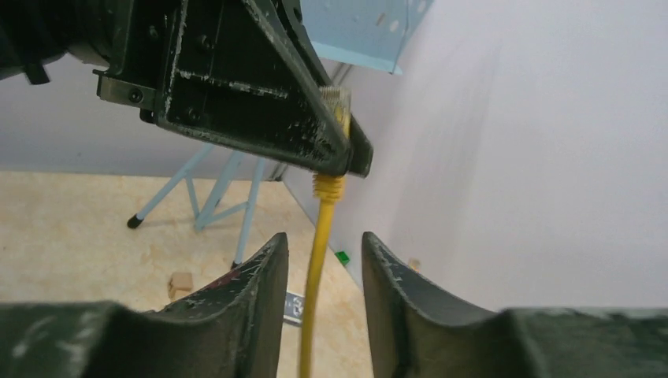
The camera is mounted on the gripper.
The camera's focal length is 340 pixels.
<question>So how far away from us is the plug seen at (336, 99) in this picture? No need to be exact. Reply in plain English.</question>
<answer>The distance between the lens and the plug seen at (336, 99) is 13 cm.</answer>
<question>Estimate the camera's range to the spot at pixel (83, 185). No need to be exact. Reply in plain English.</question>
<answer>The distance from the camera to the spot at pixel (83, 185) is 61 cm.</answer>
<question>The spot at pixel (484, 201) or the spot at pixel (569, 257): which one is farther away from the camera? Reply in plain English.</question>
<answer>Of the pair the spot at pixel (484, 201) and the spot at pixel (569, 257), the one farther out is the spot at pixel (484, 201).</answer>
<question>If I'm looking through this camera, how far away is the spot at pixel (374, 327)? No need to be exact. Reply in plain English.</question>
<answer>From the viewpoint of this photo, the spot at pixel (374, 327) is 10 cm away.</answer>
